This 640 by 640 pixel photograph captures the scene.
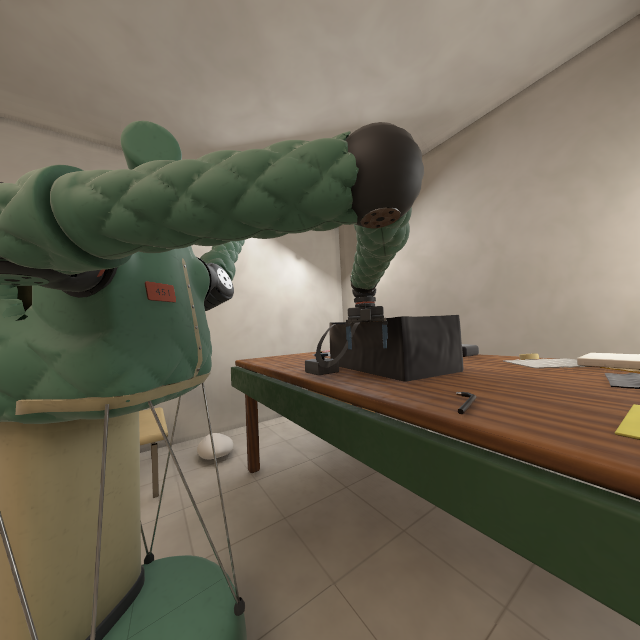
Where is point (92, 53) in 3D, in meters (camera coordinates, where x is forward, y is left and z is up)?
(1.364, 1.213, 1.421)

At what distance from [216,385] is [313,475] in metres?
1.262

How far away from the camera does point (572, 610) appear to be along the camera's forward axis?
813 mm

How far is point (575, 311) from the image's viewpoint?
1510mm

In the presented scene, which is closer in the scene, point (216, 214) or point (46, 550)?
point (216, 214)

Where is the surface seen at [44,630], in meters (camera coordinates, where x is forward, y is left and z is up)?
(0.517, 0.557, -0.628)

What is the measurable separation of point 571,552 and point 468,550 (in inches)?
38.65

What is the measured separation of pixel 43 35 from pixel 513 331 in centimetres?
313.8

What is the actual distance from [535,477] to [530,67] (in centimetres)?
232.1

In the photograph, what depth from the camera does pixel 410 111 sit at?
1.828 m

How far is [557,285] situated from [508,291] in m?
0.258

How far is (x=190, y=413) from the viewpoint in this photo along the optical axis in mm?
2261

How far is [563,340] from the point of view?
1.556m

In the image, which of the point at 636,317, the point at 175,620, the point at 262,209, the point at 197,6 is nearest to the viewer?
the point at 262,209

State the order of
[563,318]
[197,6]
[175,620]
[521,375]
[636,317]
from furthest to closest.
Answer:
[563,318] → [636,317] → [197,6] → [521,375] → [175,620]

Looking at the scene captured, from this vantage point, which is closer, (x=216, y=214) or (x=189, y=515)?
(x=216, y=214)

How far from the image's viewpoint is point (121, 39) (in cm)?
130.5

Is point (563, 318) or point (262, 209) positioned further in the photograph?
point (563, 318)

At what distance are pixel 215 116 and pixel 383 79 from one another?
114.8 centimetres

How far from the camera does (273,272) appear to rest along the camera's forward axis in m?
2.780

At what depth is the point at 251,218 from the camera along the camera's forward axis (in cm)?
30.8

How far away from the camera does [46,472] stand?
1.742ft

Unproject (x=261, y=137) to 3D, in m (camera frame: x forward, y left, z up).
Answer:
(2.010, 0.460, 1.435)
